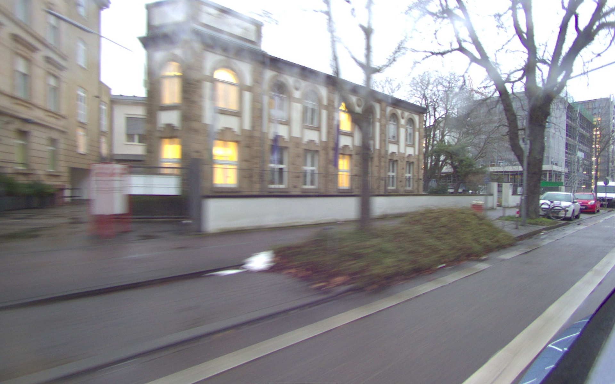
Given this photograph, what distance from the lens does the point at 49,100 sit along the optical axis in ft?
64.5

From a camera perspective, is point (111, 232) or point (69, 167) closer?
point (111, 232)

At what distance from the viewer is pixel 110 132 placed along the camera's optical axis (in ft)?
95.9

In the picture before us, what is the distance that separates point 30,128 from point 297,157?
14943 millimetres

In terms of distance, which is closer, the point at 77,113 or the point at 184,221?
the point at 184,221

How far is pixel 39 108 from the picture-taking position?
731 inches

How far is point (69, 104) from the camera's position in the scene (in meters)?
21.8

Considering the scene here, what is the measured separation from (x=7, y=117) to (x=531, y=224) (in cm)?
2489

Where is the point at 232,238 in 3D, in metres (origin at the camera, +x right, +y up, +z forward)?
(-1.90, -1.29, 8.48)

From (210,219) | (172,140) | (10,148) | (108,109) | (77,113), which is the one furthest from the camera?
(108,109)

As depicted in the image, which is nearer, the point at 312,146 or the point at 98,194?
the point at 98,194

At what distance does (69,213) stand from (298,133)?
1147 cm

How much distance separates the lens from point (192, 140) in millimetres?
14336

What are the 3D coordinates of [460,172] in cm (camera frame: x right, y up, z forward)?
(1457, 138, 2950)

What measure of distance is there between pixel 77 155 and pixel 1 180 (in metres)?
10.7

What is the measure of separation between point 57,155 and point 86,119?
15.7 feet

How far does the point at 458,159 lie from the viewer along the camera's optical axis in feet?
98.5

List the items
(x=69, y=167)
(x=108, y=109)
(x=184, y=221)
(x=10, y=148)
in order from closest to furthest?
(x=184, y=221)
(x=10, y=148)
(x=69, y=167)
(x=108, y=109)

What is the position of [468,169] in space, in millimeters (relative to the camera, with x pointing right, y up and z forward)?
(15307, 1676, 29525)

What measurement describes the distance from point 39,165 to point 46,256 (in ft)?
54.4

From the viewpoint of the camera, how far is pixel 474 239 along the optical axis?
334 inches

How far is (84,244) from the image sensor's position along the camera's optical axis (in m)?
6.94

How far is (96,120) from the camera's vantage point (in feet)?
85.6
